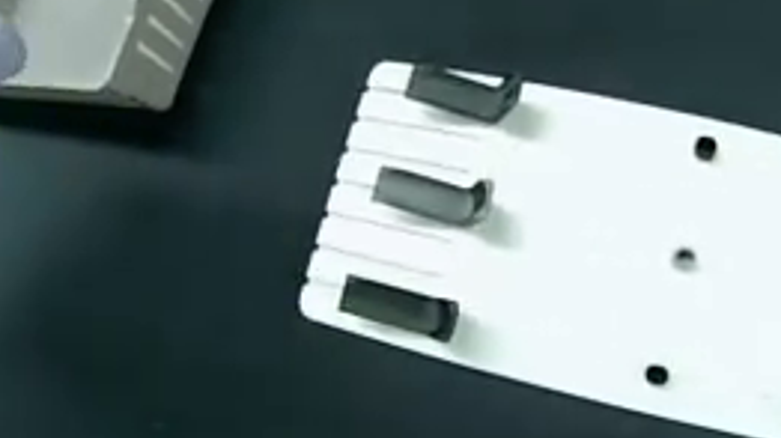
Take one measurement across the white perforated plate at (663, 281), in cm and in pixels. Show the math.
Real size ~ 16.0 cm
Edge pixels: (561, 392), (628, 101)
Size in the image = sqrt((628 - 561)**2 + (392 - 101)**2) = 299 px
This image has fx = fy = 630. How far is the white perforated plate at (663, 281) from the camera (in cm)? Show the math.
Distance from the camera = focal length * real size / size in the image = 630 * 16.0 / 299 = 33.7 cm
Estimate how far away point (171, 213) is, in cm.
39.4
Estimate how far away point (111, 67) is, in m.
0.336
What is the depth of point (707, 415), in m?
0.296
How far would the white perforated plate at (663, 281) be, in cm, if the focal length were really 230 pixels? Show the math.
Distance from the camera = focal length * real size / size in the image = 230 * 16.0 / 299 = 12.3 cm
